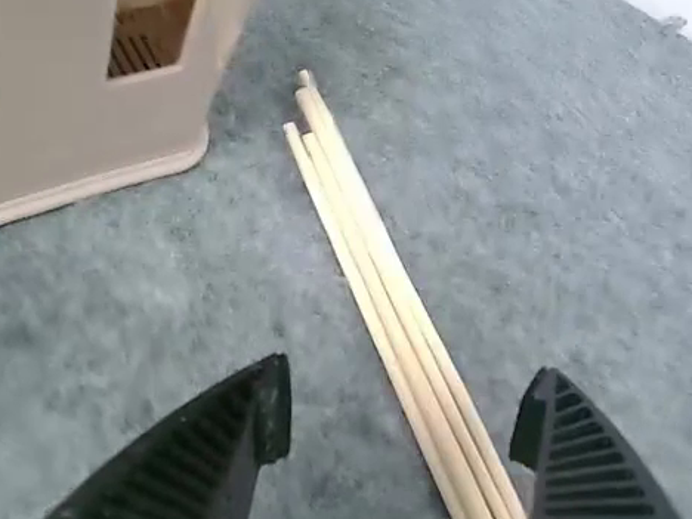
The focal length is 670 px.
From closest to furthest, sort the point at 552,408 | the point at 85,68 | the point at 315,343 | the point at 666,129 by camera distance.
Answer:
1. the point at 552,408
2. the point at 85,68
3. the point at 315,343
4. the point at 666,129

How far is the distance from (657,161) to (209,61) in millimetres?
226

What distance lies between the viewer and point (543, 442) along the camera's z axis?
10.8 cm

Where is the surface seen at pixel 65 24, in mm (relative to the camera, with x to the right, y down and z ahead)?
(-62, -52, 146)

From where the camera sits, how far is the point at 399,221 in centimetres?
25.5

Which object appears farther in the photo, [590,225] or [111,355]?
[590,225]

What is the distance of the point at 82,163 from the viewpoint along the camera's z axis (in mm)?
202

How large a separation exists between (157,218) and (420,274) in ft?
0.317

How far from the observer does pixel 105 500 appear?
8.7 cm

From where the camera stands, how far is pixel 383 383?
22.8 cm

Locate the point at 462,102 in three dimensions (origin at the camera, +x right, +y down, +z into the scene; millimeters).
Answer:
(50, -68, 291)

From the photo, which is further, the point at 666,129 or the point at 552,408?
the point at 666,129

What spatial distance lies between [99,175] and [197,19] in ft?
0.227

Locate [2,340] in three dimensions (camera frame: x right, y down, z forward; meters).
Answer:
(-0.099, 0.023, 0.191)

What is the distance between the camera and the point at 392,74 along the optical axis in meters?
0.284

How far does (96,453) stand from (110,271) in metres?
0.055

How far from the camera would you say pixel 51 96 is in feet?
0.544

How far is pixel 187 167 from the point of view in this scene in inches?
9.06

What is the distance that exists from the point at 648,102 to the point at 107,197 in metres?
0.262

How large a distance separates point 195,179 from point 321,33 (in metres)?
0.092

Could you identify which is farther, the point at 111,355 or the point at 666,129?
the point at 666,129

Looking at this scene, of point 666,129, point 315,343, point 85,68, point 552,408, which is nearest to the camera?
point 552,408

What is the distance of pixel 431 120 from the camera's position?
28.1 cm
